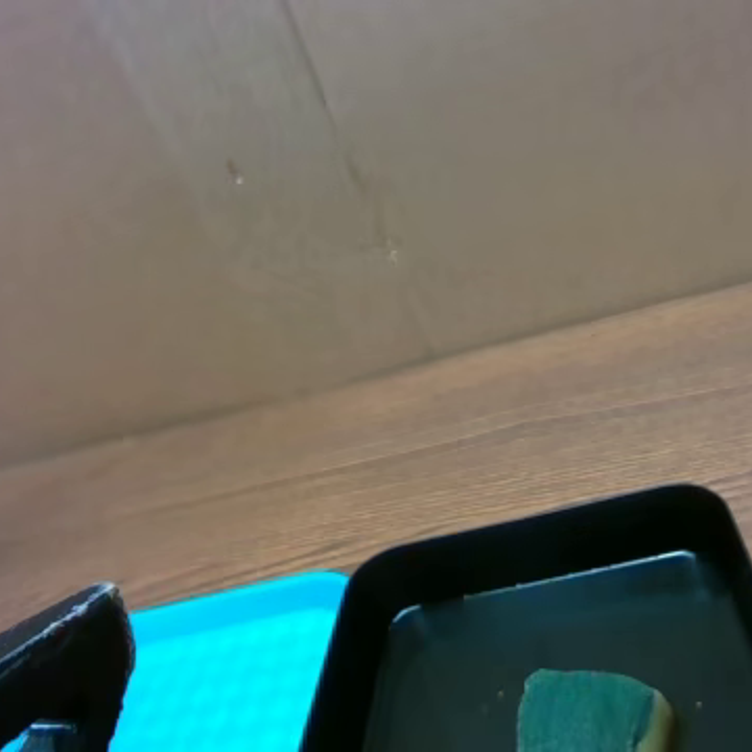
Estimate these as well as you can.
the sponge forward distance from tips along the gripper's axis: 100 millimeters
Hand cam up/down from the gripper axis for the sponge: Down
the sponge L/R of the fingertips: Right
